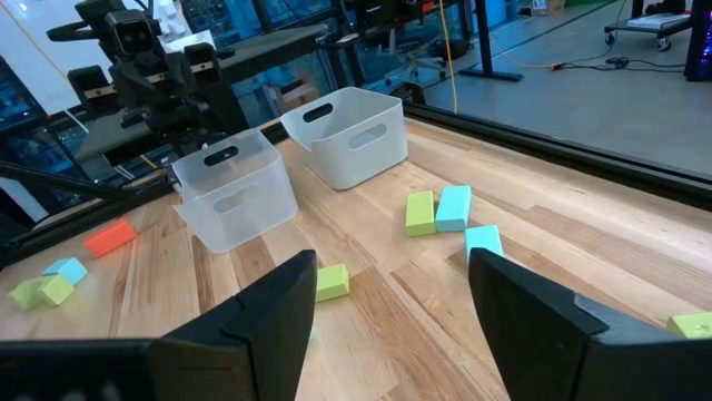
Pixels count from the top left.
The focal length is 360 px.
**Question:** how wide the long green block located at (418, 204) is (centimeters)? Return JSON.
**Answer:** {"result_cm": 2.9}

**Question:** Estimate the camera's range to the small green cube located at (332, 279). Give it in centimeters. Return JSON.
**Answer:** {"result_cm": 33.5}

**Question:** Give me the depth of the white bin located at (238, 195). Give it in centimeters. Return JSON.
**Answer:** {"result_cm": 42.7}

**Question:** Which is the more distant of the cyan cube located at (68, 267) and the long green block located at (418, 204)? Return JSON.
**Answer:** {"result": "cyan cube"}

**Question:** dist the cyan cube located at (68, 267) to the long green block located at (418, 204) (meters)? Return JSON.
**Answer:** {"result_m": 0.482}

